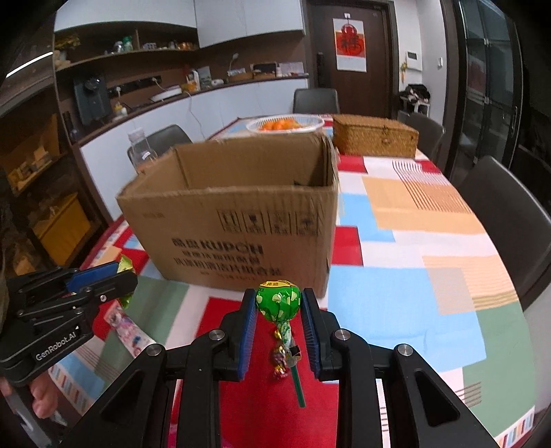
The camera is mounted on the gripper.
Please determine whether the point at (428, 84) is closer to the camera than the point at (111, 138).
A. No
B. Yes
A
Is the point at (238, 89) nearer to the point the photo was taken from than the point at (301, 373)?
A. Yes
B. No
B
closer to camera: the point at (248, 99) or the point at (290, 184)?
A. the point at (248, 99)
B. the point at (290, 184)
B
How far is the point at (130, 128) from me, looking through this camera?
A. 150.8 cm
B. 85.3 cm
B
